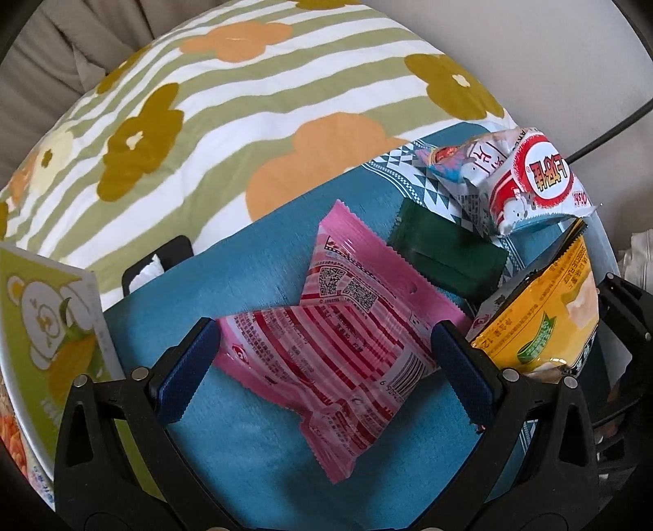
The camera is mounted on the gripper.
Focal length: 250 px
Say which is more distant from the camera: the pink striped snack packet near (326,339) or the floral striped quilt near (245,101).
the floral striped quilt
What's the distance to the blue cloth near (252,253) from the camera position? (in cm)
17.3 cm
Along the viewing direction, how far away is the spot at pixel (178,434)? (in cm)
12.8 cm
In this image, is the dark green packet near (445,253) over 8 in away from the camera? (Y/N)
N
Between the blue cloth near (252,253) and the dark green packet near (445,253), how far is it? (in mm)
135 mm
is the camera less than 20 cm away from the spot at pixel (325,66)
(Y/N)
N
